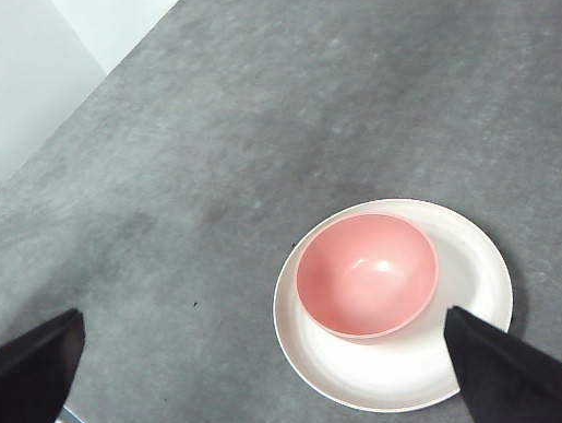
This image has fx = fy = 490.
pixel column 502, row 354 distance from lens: 98 mm
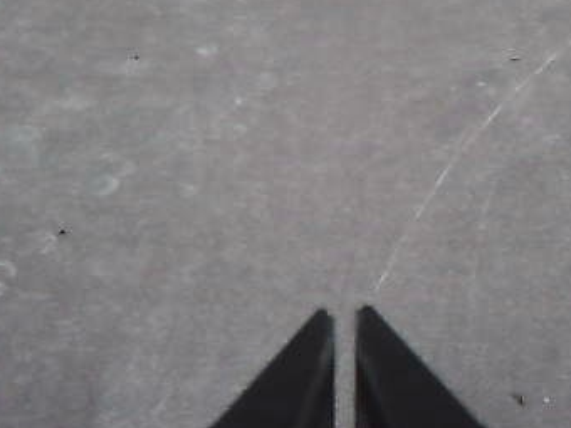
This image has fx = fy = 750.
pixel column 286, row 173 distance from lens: 358 mm
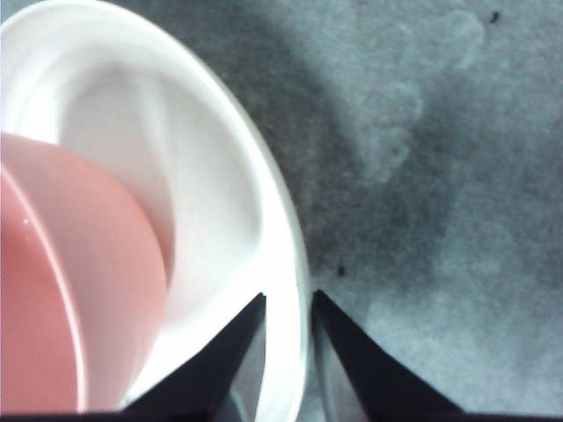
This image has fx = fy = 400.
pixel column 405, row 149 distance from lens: 114 mm
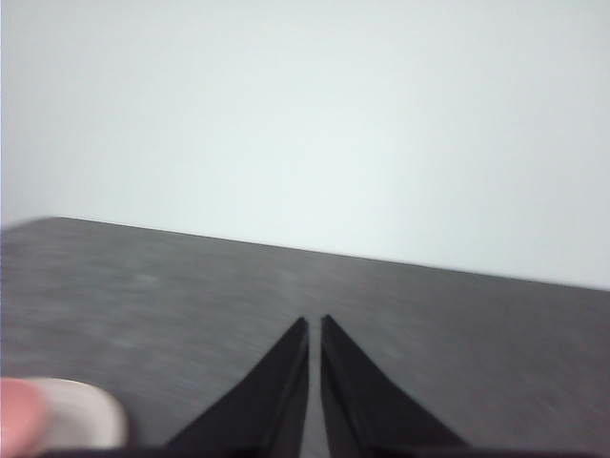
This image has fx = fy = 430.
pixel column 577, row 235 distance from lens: 663 mm
